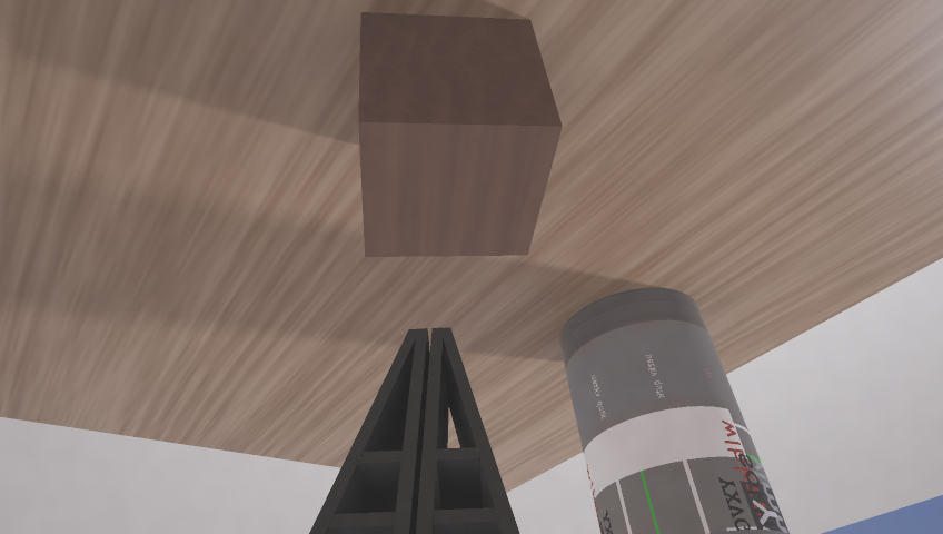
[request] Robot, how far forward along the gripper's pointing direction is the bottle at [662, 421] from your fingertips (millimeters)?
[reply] 59 mm.
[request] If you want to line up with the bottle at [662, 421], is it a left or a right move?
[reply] Right.
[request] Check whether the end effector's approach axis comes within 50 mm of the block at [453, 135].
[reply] Yes.
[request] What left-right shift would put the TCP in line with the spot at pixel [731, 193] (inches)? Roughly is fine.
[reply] 4 in right.
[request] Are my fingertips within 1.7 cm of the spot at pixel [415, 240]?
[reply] No.
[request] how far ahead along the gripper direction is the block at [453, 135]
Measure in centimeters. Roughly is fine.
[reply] 3 cm.
